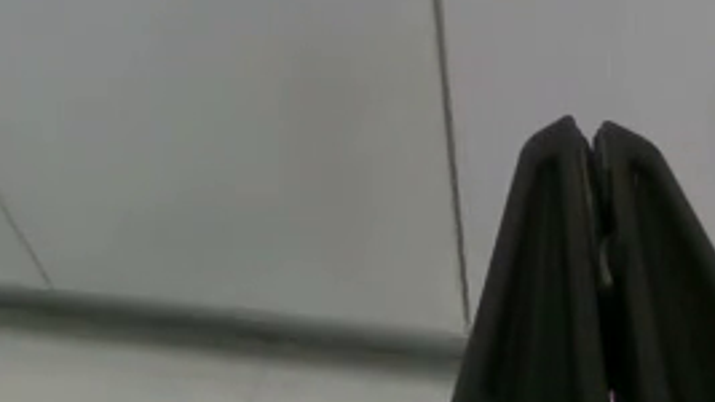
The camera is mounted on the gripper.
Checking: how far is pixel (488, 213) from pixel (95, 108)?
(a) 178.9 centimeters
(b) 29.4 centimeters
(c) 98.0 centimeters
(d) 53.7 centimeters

(b)

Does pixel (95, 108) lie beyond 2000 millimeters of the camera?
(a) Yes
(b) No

(b)

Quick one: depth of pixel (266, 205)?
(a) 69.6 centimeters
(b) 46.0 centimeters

(a)

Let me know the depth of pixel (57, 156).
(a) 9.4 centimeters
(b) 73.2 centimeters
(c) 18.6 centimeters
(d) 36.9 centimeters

(b)

